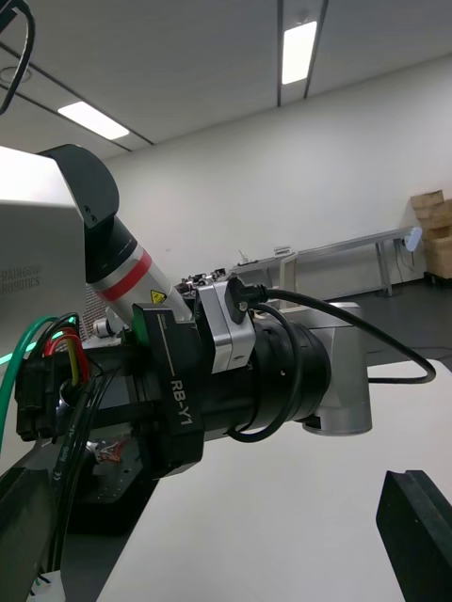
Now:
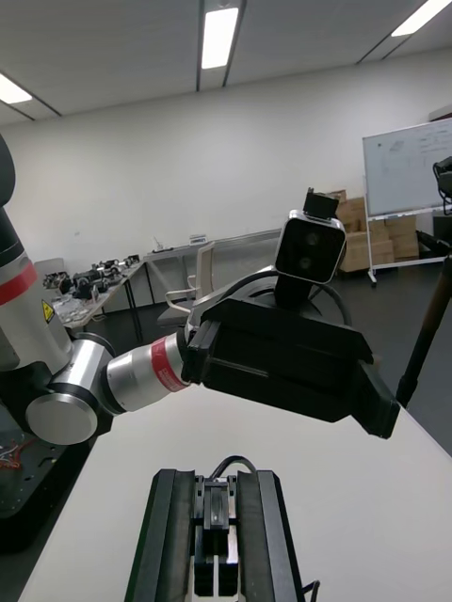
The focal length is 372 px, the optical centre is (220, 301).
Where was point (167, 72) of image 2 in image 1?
[248, 93]
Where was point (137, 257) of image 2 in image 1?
[223, 270]
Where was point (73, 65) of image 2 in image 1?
[164, 98]
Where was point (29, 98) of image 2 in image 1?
[127, 132]
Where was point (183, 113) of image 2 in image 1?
[264, 129]
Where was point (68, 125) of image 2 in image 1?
[159, 152]
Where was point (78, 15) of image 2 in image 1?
[168, 55]
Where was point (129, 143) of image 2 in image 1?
[214, 163]
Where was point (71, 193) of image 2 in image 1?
[162, 213]
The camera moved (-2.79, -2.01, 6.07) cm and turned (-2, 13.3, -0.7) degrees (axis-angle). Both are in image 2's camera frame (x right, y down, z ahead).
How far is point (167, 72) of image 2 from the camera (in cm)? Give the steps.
In image 1: (248, 93)
Lens distortion: small
With the camera's turn undone = (248, 93) rotated by (2, -13.3, 0.7) degrees = (164, 73)
Shift in x = 164 − 167 = -3 px, too small to triangulate
Depth by eye ≈ 388.5 cm
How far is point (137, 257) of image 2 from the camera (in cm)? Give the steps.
In image 1: (223, 270)
Lens distortion: small
With the camera's turn undone = (223, 270) rotated by (2, -13.3, 0.7) degrees = (136, 255)
Shift in y = 255 − 257 = -2 px, too small to triangulate
Depth by eye ≈ 474.9 cm
